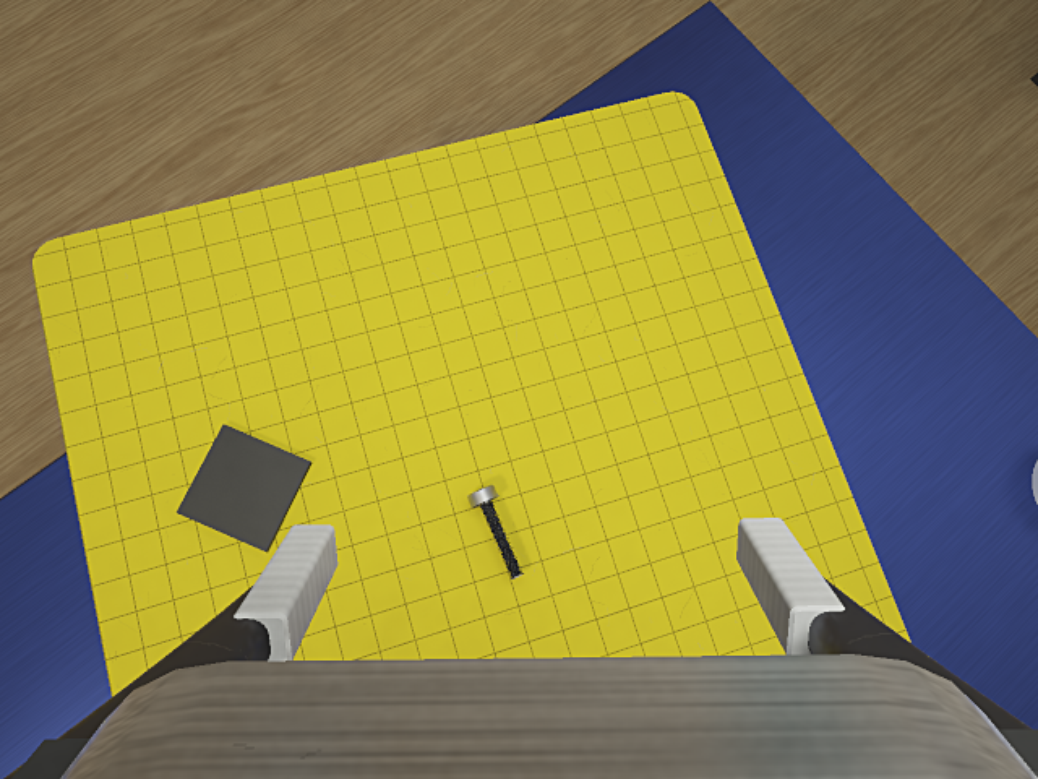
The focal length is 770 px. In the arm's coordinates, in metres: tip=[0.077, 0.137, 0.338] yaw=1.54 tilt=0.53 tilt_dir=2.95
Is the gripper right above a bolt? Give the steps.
Bolt: pixel (495, 525)
Where the gripper would land: (486, 565)
Gap right in the image ≈ 0.004 m
Gap up in the image ≈ 0.020 m
Image right, in the arm's axes = (cos(yaw), sin(yaw)) = (cos(1.54), sin(1.54)) = (0.031, 1.000)
Image up, in the arm's axes = (-sin(yaw), cos(yaw)) = (-1.000, 0.031)
Move = gap right * image right + gap up * image up = 0.004 * (0.031, 1.000) + 0.020 * (-1.000, 0.031) = (-0.020, 0.005) m
Goal = tip + move = (0.077, 0.137) + (-0.020, 0.005) = (0.057, 0.142) m
Distance to move = sqrt((-0.020)^2 + 0.005^2) = 0.021 m
Lined up (within 0.02 m)? 0.021 >= 0.02, so no
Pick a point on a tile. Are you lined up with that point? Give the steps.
Tile: pixel (244, 487)
Where the gripper would land: (486, 565)
Gap right in the image ≈ -0.124 m
Gap up in the image ≈ 0.040 m
Image right, in the arm's axes = (cos(yaw), sin(yaw)) = (cos(1.54), sin(1.54)) = (0.031, 1.000)
Image up, in the arm's axes = (-sin(yaw), cos(yaw)) = (-1.000, 0.031)
Move = gap right * image right + gap up * image up = -0.124 * (0.031, 1.000) + 0.040 * (-1.000, 0.031) = (-0.044, -0.123) m
Goal = tip + move = (0.077, 0.137) + (-0.044, -0.123) = (0.033, 0.014) m
Distance to move = sqrt((-0.044)^2 + (-0.123)^2) = 0.131 m
Lined up (within 0.02 m)? 0.131 >= 0.02, so no
